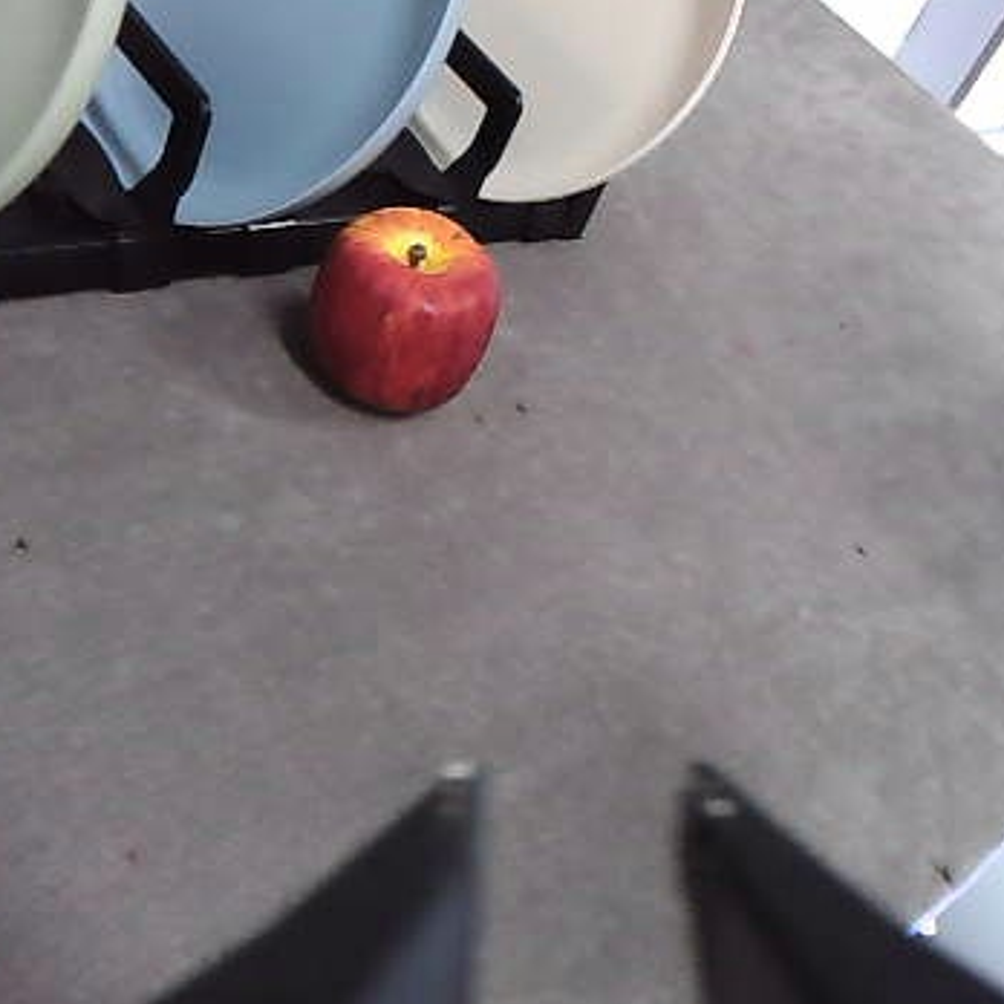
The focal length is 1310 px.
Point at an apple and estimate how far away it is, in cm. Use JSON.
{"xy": [405, 289], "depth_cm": 46.8}
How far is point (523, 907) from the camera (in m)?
0.39
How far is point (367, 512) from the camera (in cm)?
47.2
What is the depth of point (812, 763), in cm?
48.2
